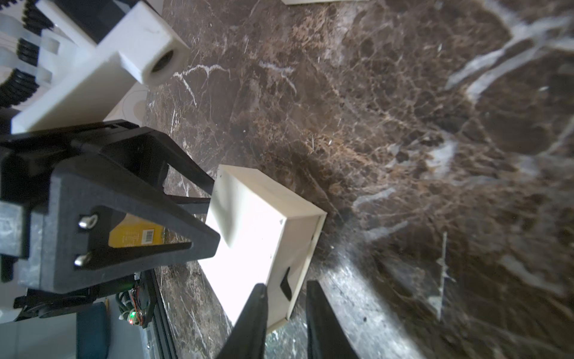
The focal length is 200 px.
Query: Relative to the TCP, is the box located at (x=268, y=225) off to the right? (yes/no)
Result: No.
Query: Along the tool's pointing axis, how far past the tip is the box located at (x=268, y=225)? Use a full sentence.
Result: Looking down the gripper's axis, the fingertips are behind the box located at (x=268, y=225) by 2.4cm.
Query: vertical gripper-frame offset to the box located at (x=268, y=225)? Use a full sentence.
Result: The up/down move of the end effector in its own frame that lines it up with the box located at (x=268, y=225) is 1.8cm up.
